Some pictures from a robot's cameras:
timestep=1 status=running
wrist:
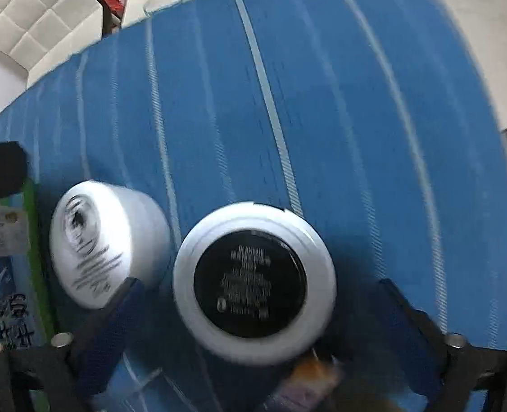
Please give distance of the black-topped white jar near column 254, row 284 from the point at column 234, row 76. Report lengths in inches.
4
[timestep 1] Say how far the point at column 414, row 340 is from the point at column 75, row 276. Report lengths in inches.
6
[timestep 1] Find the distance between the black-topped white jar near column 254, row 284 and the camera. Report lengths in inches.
4
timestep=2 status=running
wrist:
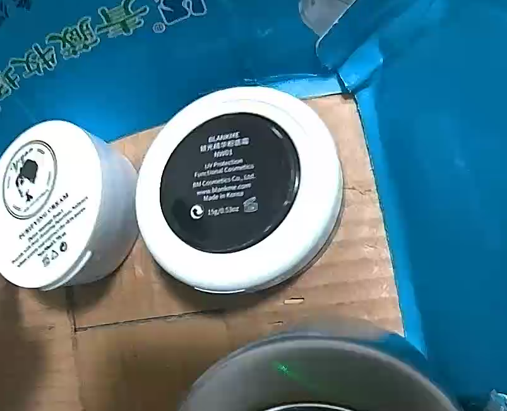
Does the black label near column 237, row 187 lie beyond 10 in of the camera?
No.
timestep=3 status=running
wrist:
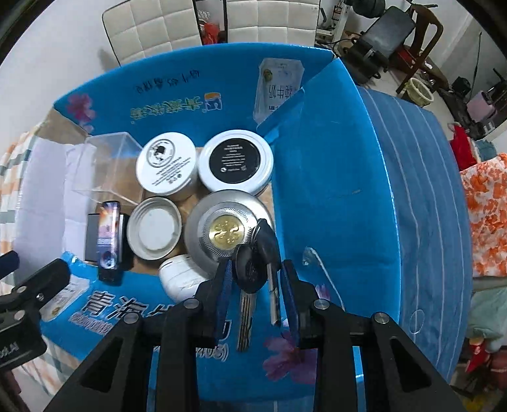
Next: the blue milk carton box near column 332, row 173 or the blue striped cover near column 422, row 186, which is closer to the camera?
blue milk carton box
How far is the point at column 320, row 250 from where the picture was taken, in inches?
6
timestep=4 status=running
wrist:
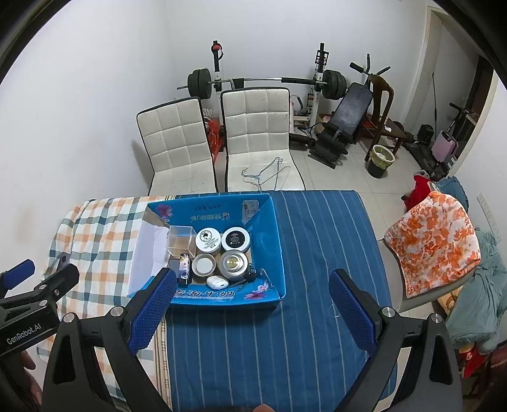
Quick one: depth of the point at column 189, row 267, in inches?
18
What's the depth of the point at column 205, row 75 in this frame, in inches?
56
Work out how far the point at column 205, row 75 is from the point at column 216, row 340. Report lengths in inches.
75
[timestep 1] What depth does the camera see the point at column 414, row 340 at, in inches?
3
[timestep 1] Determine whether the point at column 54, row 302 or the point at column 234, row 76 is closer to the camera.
point at column 234, row 76
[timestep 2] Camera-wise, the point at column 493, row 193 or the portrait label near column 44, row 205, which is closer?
point at column 493, row 193
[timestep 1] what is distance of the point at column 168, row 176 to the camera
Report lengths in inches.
6
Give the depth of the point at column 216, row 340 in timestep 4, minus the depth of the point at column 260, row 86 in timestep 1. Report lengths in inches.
9
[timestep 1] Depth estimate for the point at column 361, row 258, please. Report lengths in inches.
5
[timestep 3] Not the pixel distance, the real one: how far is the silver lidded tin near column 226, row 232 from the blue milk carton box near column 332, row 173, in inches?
4
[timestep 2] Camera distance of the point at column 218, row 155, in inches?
5
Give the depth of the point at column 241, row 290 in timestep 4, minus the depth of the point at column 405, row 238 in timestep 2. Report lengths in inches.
11
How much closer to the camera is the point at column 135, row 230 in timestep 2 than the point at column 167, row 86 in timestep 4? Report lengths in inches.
51
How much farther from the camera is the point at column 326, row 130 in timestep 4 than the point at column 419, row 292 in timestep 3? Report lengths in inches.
57
